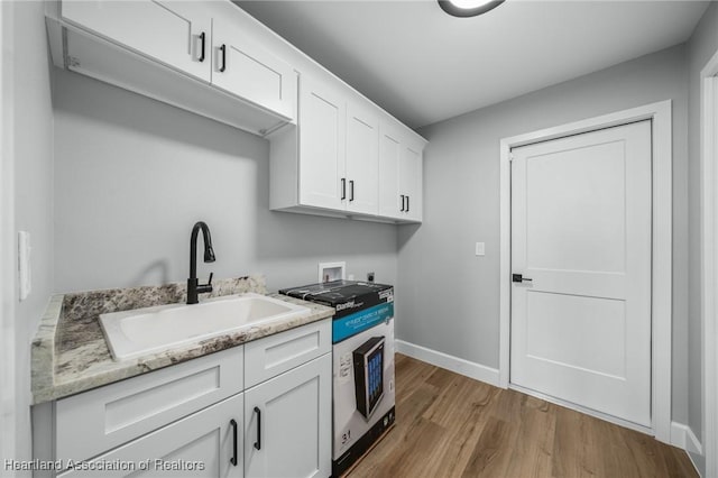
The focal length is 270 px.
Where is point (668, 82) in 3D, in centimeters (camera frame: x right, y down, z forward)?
(192, -97, 165)

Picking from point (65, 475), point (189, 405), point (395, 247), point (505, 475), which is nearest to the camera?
point (65, 475)

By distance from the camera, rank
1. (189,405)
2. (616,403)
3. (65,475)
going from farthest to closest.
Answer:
(616,403)
(189,405)
(65,475)

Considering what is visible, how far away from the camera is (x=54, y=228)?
3.42 feet

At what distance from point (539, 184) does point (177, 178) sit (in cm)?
248

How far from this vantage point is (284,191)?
1.62m

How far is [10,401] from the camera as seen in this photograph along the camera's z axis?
1.47 ft

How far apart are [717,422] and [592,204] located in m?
1.29

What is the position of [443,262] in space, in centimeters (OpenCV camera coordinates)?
(83, 22, 259)

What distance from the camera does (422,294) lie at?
2.74 m

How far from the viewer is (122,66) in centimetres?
106

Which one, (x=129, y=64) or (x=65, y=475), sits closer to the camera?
(x=65, y=475)

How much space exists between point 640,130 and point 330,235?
224cm

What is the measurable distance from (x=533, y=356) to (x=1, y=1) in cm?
295

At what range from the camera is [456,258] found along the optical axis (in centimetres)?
251

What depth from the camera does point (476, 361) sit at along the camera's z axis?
237 centimetres

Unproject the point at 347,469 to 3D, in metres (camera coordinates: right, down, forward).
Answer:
(-0.06, 1.22, 1.40)

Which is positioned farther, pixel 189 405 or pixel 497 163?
pixel 497 163

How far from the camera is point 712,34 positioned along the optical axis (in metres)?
1.30

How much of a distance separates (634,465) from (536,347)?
2.54 feet

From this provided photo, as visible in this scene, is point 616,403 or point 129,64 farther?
point 616,403

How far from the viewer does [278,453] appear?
109cm

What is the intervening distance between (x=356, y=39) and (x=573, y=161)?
177 cm
